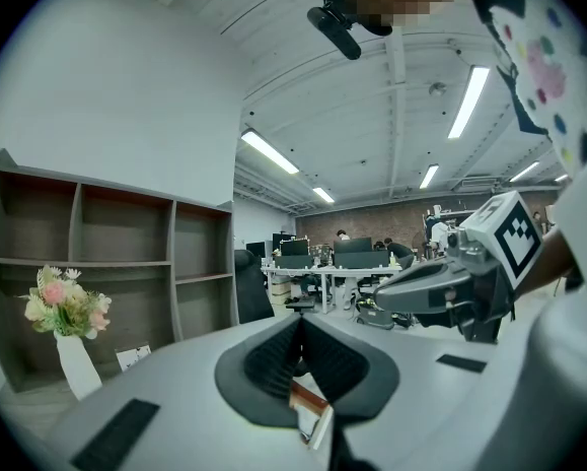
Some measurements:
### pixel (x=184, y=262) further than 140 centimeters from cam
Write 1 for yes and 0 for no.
0

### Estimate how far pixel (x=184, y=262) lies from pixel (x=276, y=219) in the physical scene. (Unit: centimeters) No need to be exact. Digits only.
482

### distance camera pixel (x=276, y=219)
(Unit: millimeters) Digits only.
5335

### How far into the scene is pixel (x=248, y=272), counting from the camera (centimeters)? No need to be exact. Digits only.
126

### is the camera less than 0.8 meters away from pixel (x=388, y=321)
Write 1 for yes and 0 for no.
0

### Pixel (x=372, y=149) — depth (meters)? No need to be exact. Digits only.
2.54

